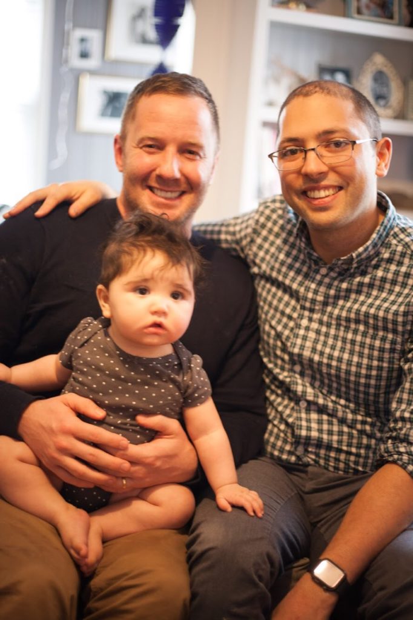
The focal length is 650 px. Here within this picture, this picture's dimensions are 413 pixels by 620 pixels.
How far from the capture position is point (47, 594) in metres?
1.29

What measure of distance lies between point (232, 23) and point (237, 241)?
1.30 m

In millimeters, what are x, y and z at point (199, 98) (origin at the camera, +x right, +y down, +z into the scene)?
(-20, -617, 1889)

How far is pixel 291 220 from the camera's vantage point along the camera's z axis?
6.44ft

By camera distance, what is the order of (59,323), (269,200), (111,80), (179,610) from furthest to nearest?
1. (111,80)
2. (269,200)
3. (59,323)
4. (179,610)

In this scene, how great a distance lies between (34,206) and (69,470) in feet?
2.62

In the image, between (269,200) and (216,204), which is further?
(216,204)

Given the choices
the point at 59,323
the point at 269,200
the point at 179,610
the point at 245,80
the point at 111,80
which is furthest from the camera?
the point at 111,80

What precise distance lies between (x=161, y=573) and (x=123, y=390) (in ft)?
1.32

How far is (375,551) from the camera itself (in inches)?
58.8

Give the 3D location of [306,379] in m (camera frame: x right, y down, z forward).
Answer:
(0.28, 0.20, 1.82)

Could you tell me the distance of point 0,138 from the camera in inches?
128

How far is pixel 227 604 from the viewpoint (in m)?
1.38

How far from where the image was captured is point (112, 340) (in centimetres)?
153

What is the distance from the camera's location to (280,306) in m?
1.91

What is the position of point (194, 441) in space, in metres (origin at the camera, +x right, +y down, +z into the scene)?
(-0.03, 0.33, 1.61)

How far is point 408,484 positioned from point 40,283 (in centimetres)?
108

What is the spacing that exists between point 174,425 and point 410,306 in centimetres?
68

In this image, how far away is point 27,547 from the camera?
137 centimetres

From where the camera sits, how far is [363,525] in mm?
1498

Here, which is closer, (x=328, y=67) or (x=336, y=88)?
(x=336, y=88)

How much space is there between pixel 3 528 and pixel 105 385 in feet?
1.23

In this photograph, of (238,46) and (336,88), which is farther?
(238,46)
